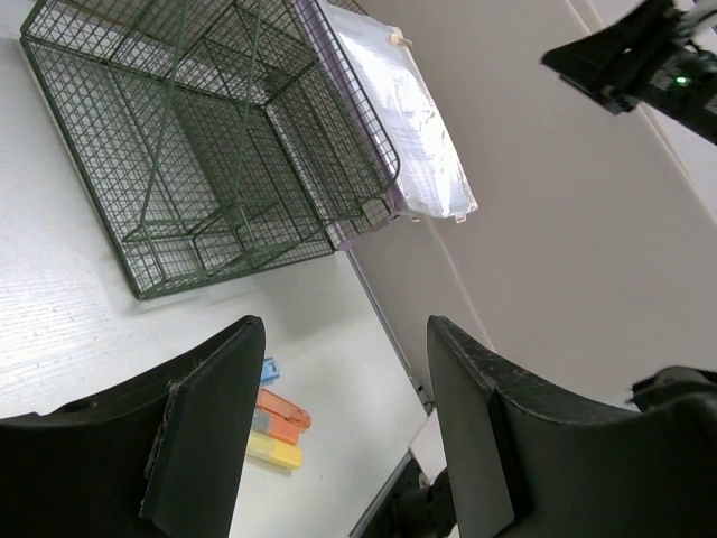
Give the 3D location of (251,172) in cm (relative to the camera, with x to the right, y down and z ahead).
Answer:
(-17.0, -15.9, 67.5)

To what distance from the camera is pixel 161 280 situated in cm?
43.4

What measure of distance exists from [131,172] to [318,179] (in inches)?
14.75

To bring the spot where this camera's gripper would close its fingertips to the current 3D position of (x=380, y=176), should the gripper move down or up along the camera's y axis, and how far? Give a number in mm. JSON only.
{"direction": "up", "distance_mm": 125}

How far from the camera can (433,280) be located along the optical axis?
82.5 cm

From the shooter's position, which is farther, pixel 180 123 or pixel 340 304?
pixel 340 304

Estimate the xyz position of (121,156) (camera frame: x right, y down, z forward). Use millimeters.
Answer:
(-266, -132, 481)

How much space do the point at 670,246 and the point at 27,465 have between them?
2.604ft

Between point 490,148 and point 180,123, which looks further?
point 490,148

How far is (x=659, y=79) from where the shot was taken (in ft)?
1.369

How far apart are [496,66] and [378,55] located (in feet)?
0.754

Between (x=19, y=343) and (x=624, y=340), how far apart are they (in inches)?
30.74

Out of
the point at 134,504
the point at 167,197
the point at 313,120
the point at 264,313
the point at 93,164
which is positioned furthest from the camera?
the point at 313,120

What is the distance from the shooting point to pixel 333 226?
2.625 ft

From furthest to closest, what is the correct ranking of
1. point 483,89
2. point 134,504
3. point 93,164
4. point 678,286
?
point 483,89 → point 678,286 → point 93,164 → point 134,504

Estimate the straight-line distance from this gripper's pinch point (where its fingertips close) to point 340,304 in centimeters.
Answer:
56.8

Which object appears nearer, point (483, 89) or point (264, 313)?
point (264, 313)

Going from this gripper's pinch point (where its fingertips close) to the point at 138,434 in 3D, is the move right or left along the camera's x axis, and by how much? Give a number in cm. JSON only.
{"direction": "left", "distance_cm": 2.8}

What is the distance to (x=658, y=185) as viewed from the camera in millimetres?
652

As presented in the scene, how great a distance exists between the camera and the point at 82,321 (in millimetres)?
370

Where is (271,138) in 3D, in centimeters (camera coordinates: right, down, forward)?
(-15.8, -24.1, 77.0)

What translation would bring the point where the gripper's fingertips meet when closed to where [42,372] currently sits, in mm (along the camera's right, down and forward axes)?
(-237, 57, 180)

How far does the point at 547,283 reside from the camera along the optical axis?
2.431 feet

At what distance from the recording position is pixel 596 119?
2.202 feet

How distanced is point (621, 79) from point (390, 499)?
56.2 cm

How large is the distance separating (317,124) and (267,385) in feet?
1.594

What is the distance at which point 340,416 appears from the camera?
0.588 metres
